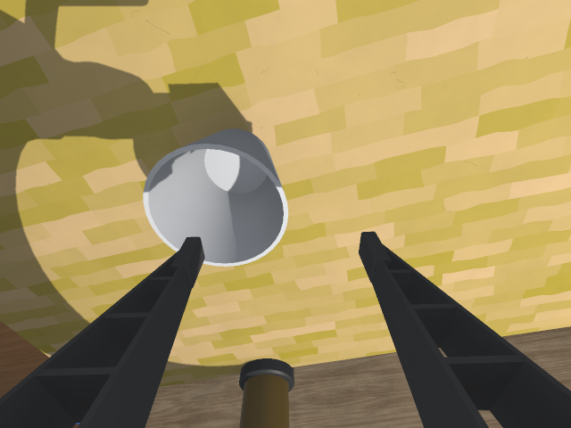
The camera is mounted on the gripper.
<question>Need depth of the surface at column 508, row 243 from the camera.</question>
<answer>11.7 inches</answer>
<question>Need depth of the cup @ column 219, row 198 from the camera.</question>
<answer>9.4 inches</answer>
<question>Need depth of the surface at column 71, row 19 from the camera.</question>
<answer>7.2 inches</answer>
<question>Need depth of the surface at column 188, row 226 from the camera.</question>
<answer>7.8 inches</answer>
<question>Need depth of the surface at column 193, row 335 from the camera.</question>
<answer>15.0 inches</answer>
